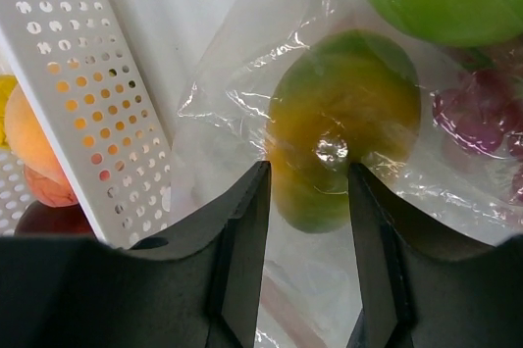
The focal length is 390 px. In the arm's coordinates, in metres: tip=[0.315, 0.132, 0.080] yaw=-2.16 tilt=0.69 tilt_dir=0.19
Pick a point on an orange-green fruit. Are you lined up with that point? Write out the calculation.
Orange-green fruit: at (344, 105)
Spot straight below the gripper: (326, 153)
Offset right in the image ≈ 0.006 m
Offset up in the image ≈ 0.021 m
Image right, in the arm's axes = (cos(yaw), sin(yaw)) = (cos(-2.16), sin(-2.16)) = (-0.556, -0.831)
Image up, in the arm's axes = (-sin(yaw), cos(yaw)) = (0.831, -0.556)
Move = offset right · image right + offset up · image up = 0.006 · (-0.556, -0.831) + 0.021 · (0.831, -0.556) = (0.014, -0.017) m
Goal = tip + move = (0.315, 0.132) + (0.014, -0.017) = (0.329, 0.115) m
Length of the move = √(0.014² + (-0.017)²) = 0.022 m
Lined up (within 0.02 m)? 0.022 ≥ 0.02, so no
